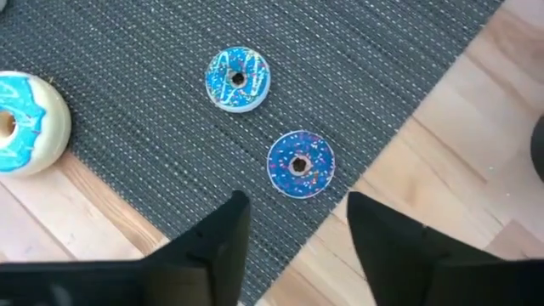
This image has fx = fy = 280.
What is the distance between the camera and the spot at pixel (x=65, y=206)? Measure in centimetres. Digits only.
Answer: 22.8
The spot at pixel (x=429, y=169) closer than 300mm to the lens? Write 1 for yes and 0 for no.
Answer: 1
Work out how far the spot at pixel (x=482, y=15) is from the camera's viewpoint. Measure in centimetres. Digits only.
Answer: 20.4
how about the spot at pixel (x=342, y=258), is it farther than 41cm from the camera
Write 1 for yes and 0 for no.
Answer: 0
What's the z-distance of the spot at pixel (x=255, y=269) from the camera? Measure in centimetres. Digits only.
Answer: 21.2
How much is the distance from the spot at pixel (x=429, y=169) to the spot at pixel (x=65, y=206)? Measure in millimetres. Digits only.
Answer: 292
